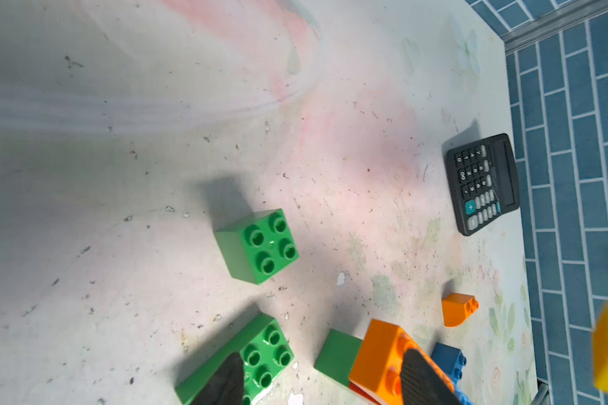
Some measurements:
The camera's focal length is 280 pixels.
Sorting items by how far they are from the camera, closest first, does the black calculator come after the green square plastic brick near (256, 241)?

Yes.

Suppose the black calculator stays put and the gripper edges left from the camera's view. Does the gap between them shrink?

No.

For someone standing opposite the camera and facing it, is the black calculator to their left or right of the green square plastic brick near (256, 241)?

Left.

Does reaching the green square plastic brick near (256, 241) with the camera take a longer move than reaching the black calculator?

No.

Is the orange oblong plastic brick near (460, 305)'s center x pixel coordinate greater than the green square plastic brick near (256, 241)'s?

Yes.

